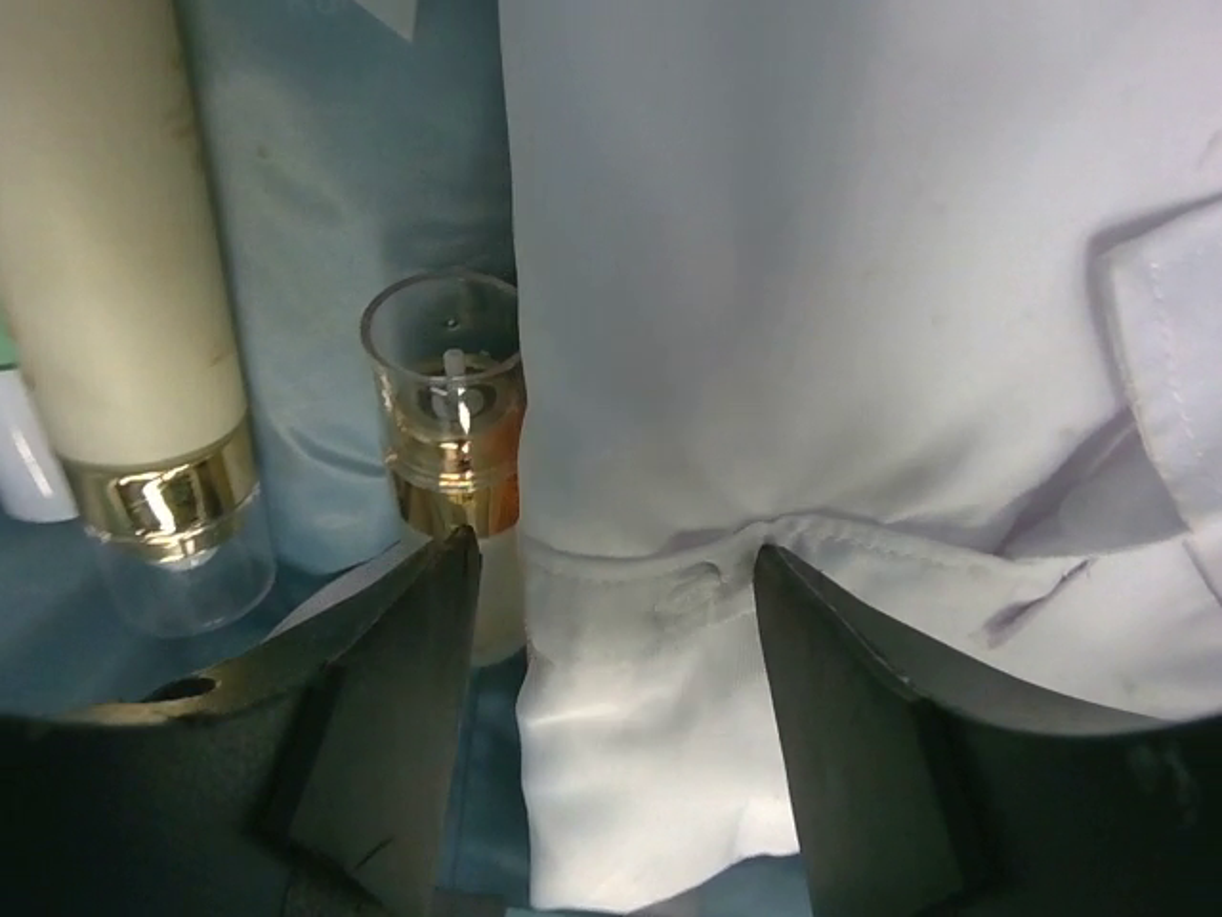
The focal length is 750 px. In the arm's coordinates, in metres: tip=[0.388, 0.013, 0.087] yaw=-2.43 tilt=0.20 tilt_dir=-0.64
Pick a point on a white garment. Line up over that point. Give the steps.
White garment: pixel (842, 319)
Where the gripper would land: (609, 564)
Error right in the image: about 0.041 m
Error up in the image: about 0.046 m
Image right, in the arm's axes = (cos(yaw), sin(yaw)) = (cos(-2.43), sin(-2.43)) = (-0.757, -0.653)
Image up, in the arm's axes = (-sin(yaw), cos(yaw)) = (0.653, -0.757)
Move = error right * image right + error up * image up = 0.041 * (-0.757, -0.653) + 0.046 * (0.653, -0.757) = (-0.001, -0.062) m
Target = tip + move = (0.388, 0.013) + (-0.001, -0.062) = (0.387, -0.049) m
Distance to move = sqrt((-0.001)^2 + (-0.062)^2) = 0.062 m
Lined up before moving (within 0.02 m)? 0.062 >= 0.02, so no
